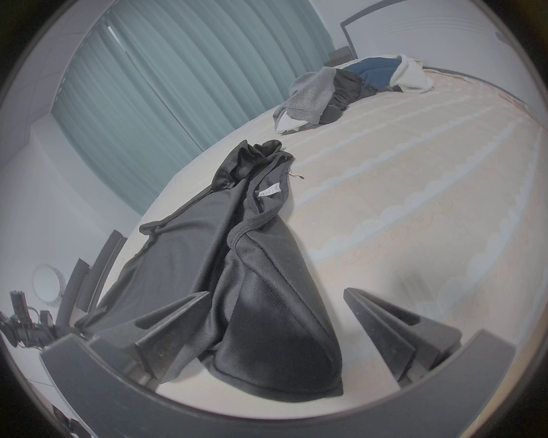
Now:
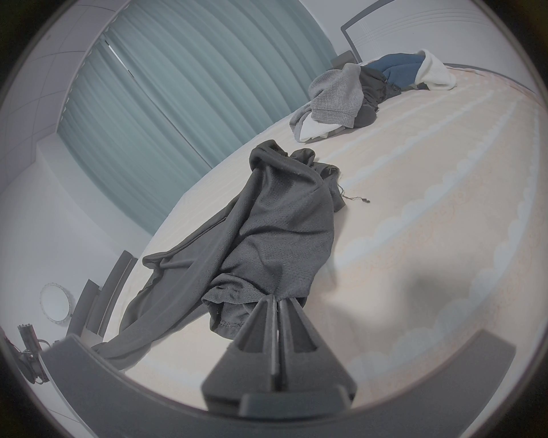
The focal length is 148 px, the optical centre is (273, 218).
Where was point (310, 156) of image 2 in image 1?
[278, 146]
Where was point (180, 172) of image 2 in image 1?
[172, 153]
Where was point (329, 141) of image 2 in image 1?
[298, 134]
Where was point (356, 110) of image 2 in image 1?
[321, 110]
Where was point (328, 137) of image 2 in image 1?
[299, 130]
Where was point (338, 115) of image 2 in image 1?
[306, 114]
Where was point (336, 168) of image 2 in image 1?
[291, 156]
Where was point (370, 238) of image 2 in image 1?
[296, 198]
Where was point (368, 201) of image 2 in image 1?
[303, 177]
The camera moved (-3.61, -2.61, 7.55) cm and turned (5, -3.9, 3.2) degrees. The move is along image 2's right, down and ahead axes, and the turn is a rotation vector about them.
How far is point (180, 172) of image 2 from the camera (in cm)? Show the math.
Same point in image 1: (172, 153)
Lens distortion: too large to triangulate
Estimated depth ≈ 145.6 cm
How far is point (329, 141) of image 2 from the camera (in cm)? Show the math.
Same point in image 1: (298, 134)
Lens distortion: too large to triangulate
Estimated depth ≈ 24.6 cm
